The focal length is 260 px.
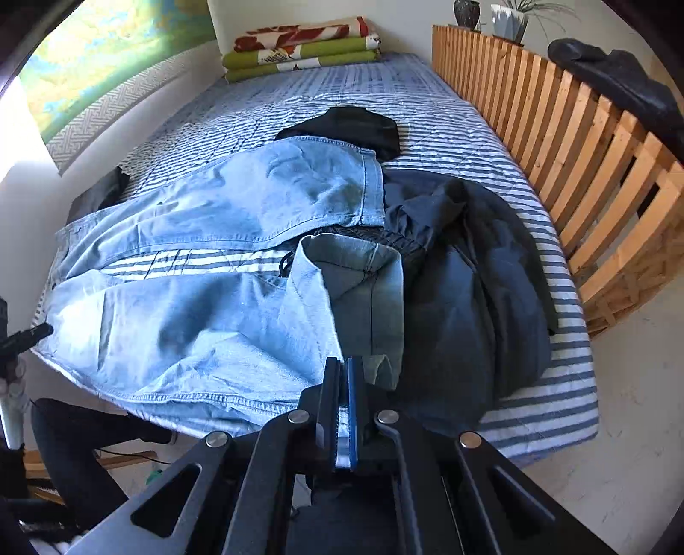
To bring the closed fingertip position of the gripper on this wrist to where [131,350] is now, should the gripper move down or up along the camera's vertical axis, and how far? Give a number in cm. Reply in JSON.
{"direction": "down", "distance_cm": 4.4}

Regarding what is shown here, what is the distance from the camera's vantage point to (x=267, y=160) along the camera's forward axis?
1.232 ft

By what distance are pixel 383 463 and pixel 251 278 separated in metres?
0.299

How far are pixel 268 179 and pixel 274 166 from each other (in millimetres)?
24

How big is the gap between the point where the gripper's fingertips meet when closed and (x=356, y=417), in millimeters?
52

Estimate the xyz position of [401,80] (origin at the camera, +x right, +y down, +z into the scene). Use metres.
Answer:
(0.226, -0.833, 0.745)

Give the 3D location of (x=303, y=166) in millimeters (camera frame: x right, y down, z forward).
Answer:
(-59, -195, 360)

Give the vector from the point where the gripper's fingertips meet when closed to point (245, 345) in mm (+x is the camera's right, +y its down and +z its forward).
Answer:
(-98, 13, 117)

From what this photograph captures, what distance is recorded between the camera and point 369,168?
367 millimetres

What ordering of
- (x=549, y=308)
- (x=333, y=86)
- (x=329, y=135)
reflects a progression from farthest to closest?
(x=333, y=86), (x=329, y=135), (x=549, y=308)

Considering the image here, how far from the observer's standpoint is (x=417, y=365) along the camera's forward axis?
21.6cm

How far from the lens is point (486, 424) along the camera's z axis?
20.9 centimetres

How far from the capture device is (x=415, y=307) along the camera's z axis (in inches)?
9.38

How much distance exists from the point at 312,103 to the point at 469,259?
26.09 inches

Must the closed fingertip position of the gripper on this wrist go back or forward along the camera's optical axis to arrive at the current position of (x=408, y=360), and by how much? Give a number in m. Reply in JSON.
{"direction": "forward", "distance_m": 0.089}

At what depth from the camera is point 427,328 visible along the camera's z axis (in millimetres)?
227

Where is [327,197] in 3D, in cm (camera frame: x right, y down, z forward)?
(-2.0, -12.8, 32.8)

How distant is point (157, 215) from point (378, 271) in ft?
1.542

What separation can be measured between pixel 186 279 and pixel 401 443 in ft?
1.187

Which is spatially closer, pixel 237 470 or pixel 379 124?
pixel 237 470

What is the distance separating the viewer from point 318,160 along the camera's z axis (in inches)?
14.45

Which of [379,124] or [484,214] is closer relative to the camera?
[484,214]

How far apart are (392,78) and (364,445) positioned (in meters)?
1.146

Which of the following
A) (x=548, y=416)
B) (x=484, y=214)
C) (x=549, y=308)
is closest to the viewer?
(x=548, y=416)

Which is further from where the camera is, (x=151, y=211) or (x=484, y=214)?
(x=151, y=211)

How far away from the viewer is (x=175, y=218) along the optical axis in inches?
15.38

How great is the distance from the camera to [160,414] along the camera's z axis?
0.243m
